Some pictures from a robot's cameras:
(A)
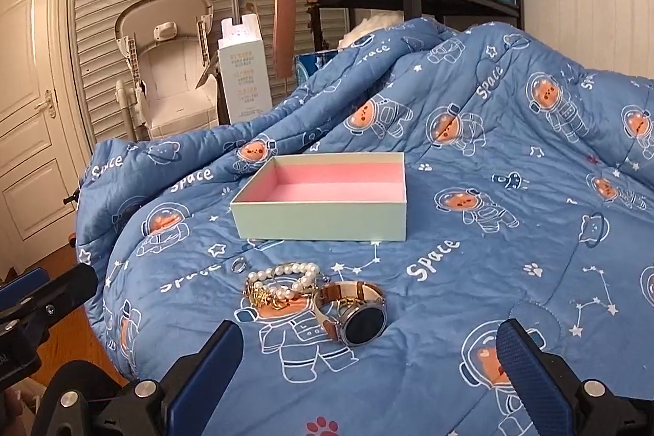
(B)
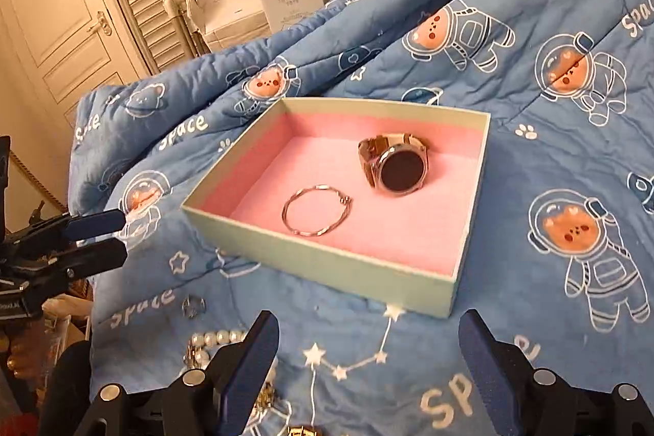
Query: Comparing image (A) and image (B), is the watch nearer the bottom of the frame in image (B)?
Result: no
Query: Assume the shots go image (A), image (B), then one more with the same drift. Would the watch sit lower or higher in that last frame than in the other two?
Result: higher
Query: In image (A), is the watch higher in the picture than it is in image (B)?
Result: no
